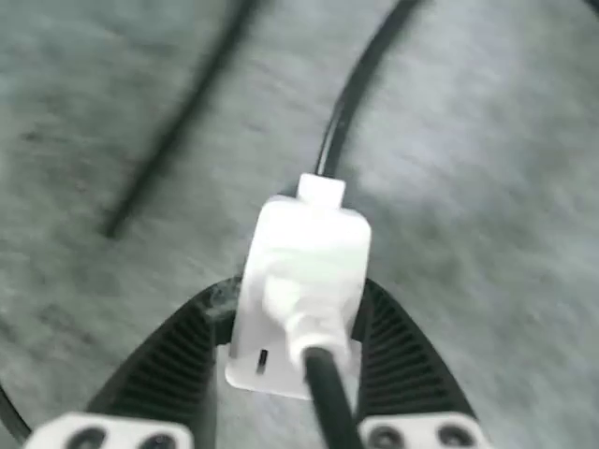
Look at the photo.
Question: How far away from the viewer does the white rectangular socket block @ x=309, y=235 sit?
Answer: Measured from the camera, the white rectangular socket block @ x=309, y=235 is 10.8 cm away.

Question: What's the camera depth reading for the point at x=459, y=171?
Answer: The point at x=459, y=171 is at a depth of 12.7 cm.

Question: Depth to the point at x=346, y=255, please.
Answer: Relative to the camera, the point at x=346, y=255 sits at a depth of 10.8 cm.

